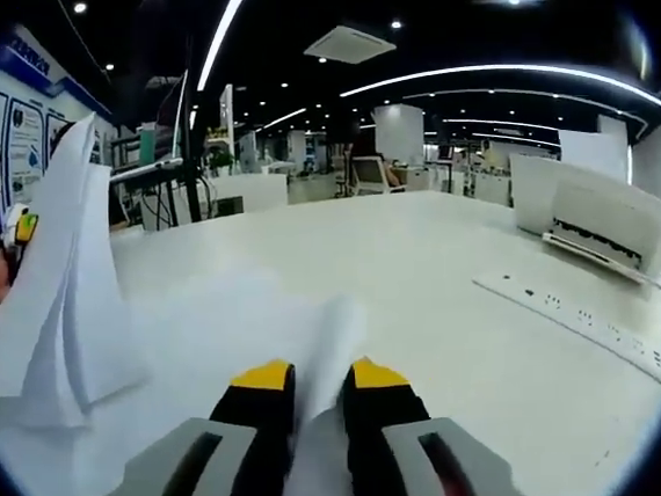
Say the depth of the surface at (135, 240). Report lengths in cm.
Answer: Approximately 36.0 cm
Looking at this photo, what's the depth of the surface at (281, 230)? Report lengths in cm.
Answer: Approximately 38.1 cm
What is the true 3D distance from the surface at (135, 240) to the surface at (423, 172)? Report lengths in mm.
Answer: Approximately 3391 mm
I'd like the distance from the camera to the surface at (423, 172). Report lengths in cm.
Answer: Approximately 311.5 cm
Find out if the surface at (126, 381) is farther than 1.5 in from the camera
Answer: Yes
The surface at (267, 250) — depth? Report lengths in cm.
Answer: Approximately 29.7 cm
